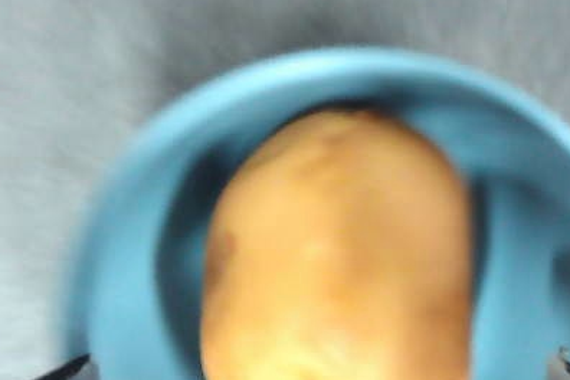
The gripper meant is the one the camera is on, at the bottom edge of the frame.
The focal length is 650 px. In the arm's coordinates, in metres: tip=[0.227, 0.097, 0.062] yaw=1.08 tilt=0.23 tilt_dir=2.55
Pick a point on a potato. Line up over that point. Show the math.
Potato: at (337, 300)
Spot straight below the gripper: (333, 367)
Error right in the picture ~ 0.002 m
Error up in the picture ~ 0.013 m
Picture right, in the arm's axes = (cos(yaw), sin(yaw)) = (cos(1.08), sin(1.08)) = (0.471, 0.882)
Picture up, in the arm's axes = (-sin(yaw), cos(yaw)) = (-0.882, 0.471)
Move = error right * picture right + error up * picture up = 0.002 * (0.471, 0.882) + 0.013 * (-0.882, 0.471) = (-0.011, 0.008) m
Goal = tip + move = (0.227, 0.097) + (-0.011, 0.008) = (0.216, 0.105) m
Length of the move = sqrt((-0.011)**2 + 0.008**2) = 0.014 m
Lined up already (within 0.02 m)? 0.014 < 0.02, so yes
